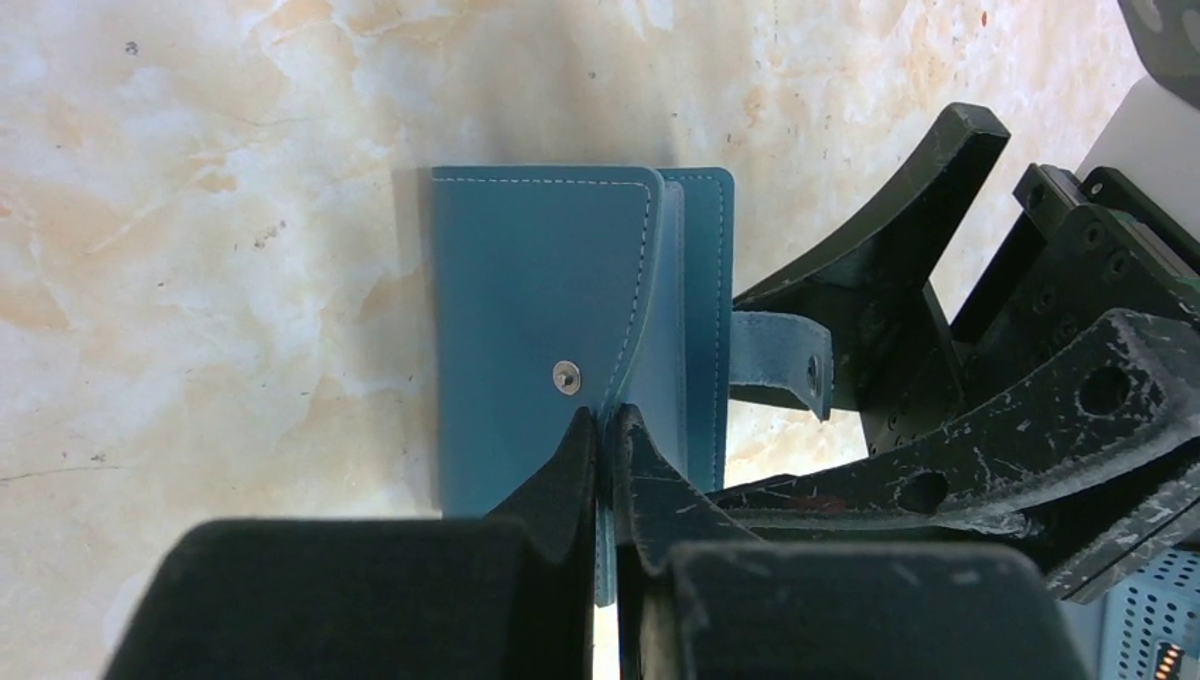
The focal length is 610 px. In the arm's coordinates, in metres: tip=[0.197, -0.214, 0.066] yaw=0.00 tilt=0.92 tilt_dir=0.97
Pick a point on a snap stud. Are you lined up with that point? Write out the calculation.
Snap stud: at (566, 374)
Going straight down, the gripper lands at: (506, 379)
Error right in the picture: about -0.009 m (measured in the arm's xy plane; from this camera angle, the point appears right of the landing spot)
Error up in the picture: about 0.011 m
Picture right, in the arm's axes = (cos(yaw), sin(yaw)) = (cos(0.00), sin(0.00)) = (1.000, 0.000)
Picture up, in the arm's axes = (-sin(yaw), cos(yaw)) = (0.000, 1.000)
Move = error right * picture right + error up * picture up = -0.009 * (1.000, 0.000) + 0.011 * (0.000, 1.000) = (-0.009, 0.011) m
Target = tip + move = (0.197, -0.214) + (-0.009, 0.011) = (0.188, -0.203) m
Distance to move = sqrt((-0.009)^2 + 0.011^2) = 0.014 m
Lined up (within 0.02 m)? 0.014 < 0.02, so yes
